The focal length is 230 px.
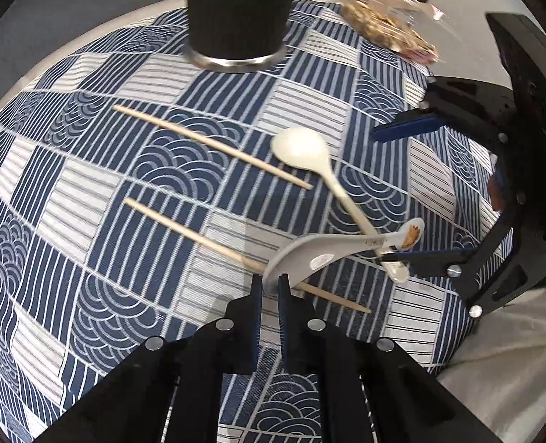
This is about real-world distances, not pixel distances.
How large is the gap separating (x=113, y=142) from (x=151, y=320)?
0.143 meters

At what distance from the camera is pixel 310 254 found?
13.5 cm

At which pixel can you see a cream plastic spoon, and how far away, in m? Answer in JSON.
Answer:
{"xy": [301, 148], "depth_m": 0.159}

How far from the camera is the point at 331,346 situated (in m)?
0.066

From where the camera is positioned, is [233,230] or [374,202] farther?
[374,202]

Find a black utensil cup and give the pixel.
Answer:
(237, 24)

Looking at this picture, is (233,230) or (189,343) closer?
(189,343)

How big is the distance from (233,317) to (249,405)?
9.0 centimetres

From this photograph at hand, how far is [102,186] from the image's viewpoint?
135 millimetres

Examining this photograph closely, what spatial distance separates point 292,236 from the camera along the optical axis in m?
0.153

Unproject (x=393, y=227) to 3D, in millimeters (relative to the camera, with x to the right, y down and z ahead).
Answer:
(100, 5, 170)

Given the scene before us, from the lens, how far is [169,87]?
16.7cm

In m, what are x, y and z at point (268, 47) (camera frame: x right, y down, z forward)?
(-0.003, -0.172, 0.175)

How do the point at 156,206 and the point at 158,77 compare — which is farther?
the point at 158,77

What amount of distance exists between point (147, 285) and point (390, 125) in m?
0.199

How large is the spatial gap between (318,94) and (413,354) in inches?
10.13

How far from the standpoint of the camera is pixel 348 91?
0.203m

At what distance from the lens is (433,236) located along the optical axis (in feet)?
0.582

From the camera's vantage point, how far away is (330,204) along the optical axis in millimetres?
164

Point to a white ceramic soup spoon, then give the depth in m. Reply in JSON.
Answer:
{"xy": [342, 245], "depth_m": 0.141}
